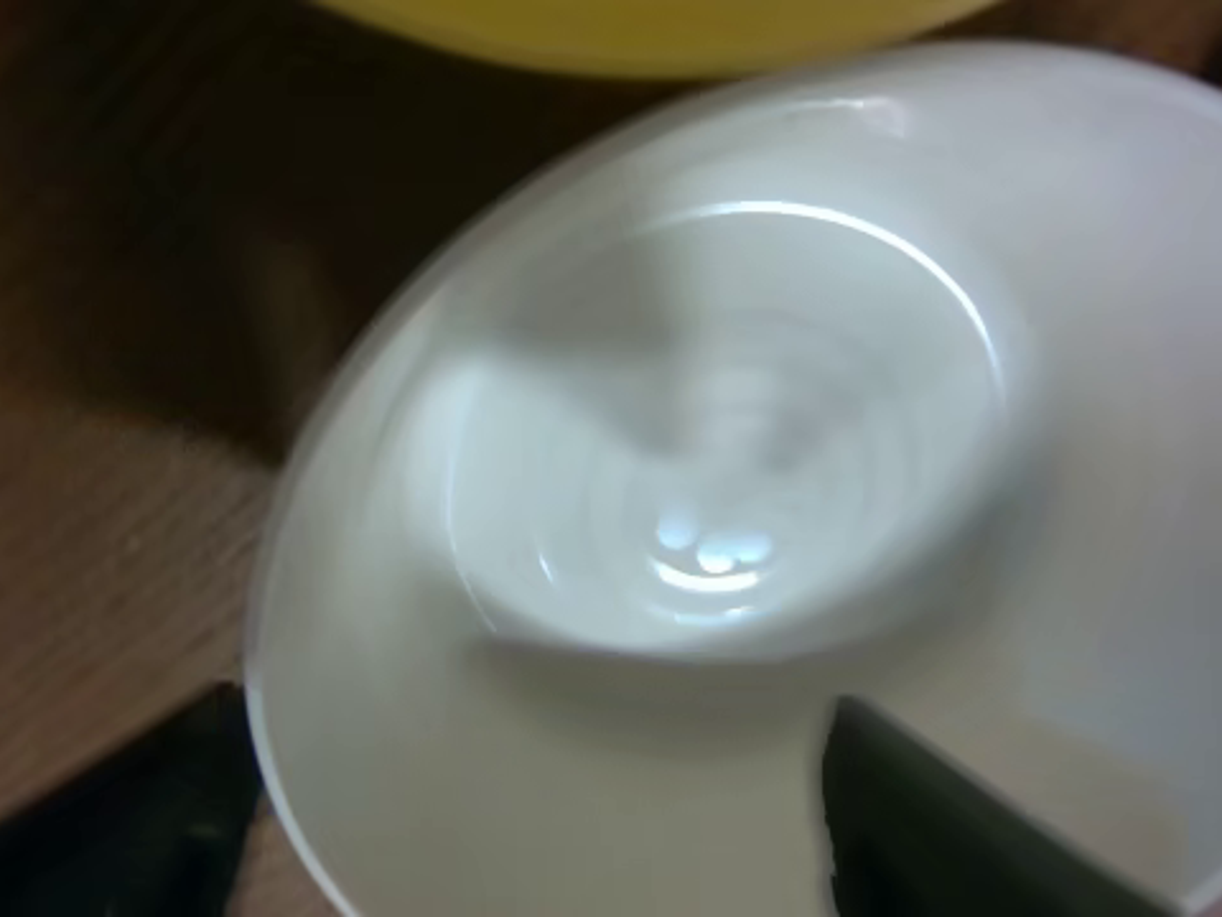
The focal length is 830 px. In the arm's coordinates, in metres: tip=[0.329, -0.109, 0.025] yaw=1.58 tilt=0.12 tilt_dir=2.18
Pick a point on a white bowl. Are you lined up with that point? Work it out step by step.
White bowl: at (505, 780)
Where the gripper would land: (509, 616)
Offset right in the picture ≈ -0.001 m
Offset up in the picture ≈ -0.022 m
Picture right, in the arm's axes = (cos(yaw), sin(yaw)) = (cos(1.58), sin(1.58)) = (-0.009, 1.000)
Picture up, in the arm's axes = (-sin(yaw), cos(yaw)) = (-1.000, -0.009)
Move = offset right × picture right + offset up × picture up = -0.001 × (-0.009, 1.000) + (-0.022) × (-1.000, -0.009) = (0.022, -0.001) m
New position = tip + move = (0.329, -0.109) + (0.022, -0.001) = (0.351, -0.110) m
Length of the move = √(0.022² + (-0.001)²) = 0.022 m
Lined up (within 0.02 m)? 0.022 ≥ 0.02, so no
